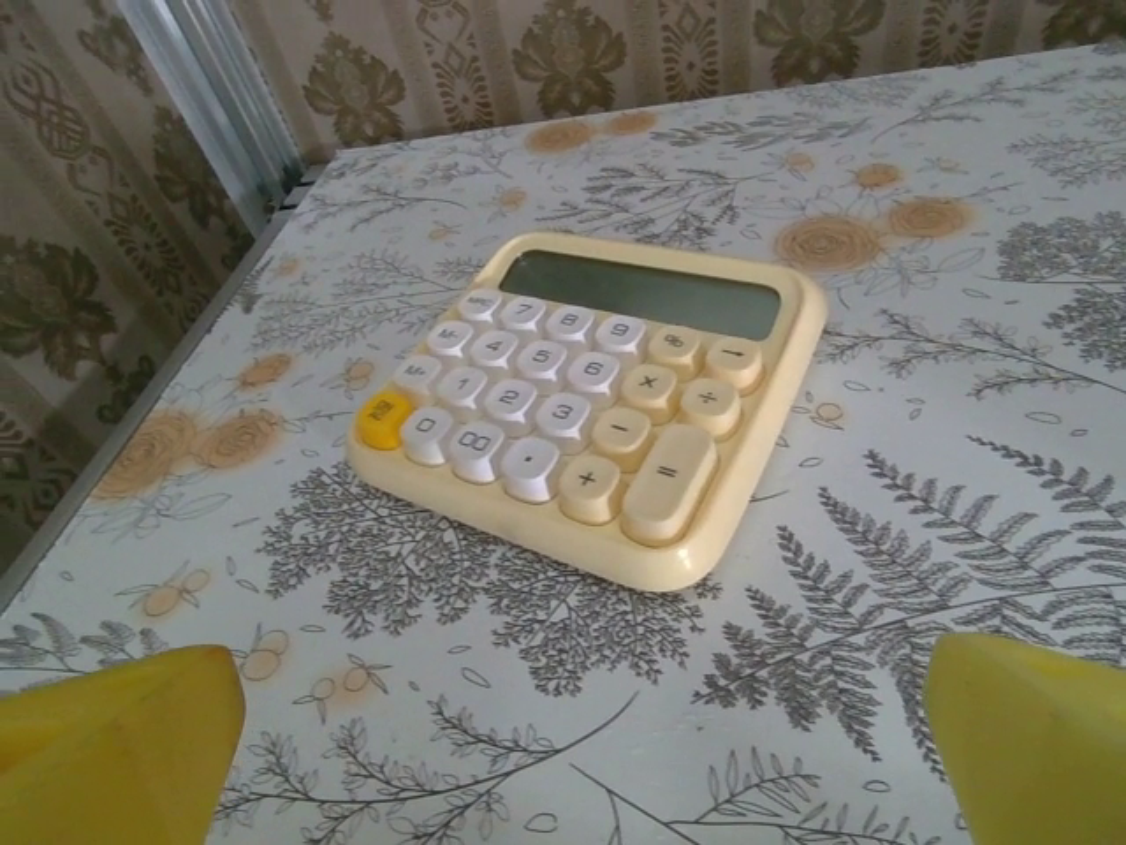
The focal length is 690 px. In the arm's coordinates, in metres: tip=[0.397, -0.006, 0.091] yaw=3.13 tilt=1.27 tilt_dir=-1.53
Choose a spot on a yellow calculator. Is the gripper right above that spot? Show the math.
Yellow calculator: pixel (588, 412)
Spot straight below the gripper: (642, 834)
Error right in the picture ≈ -0.005 m
Error up in the picture ≈ 0.101 m
Picture right, in the arm's axes = (cos(yaw), sin(yaw)) = (cos(3.13), sin(3.13)) = (-1.000, 0.012)
Picture up, in the arm's axes = (-sin(yaw), cos(yaw)) = (-0.012, -1.000)
Move = error right × picture right + error up × picture up = -0.005 × (-1.000, 0.012) + 0.101 × (-0.012, -1.000) = (0.004, -0.101) m
Target = tip + move = (0.397, -0.006) + (0.004, -0.101) = (0.401, -0.107) m
Distance to move = √(0.004² + (-0.101)²) = 0.101 m
Lined up (within 0.02 m)? 0.101 ≥ 0.02, so no
